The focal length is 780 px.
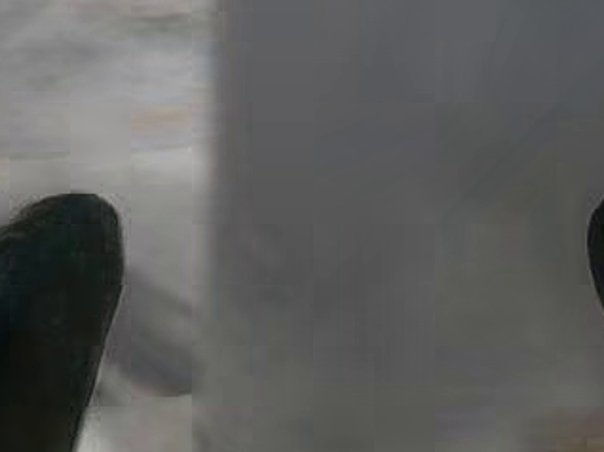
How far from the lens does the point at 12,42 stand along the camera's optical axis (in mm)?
973

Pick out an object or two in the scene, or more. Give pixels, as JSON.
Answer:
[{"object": "grey fridge door", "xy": [559, 99]}]

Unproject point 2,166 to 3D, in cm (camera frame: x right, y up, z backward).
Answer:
(-34.0, 6.9, -88.2)

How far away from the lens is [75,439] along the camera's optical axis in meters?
0.09

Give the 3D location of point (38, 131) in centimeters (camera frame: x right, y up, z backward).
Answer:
(-30.9, 11.1, -90.8)

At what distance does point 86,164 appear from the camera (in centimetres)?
89.0

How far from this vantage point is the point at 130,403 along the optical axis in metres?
0.76

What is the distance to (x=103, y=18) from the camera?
3.314 feet

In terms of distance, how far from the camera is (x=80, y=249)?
0.09 metres

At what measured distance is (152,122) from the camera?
92.7 centimetres

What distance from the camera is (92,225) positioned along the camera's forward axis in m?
0.10
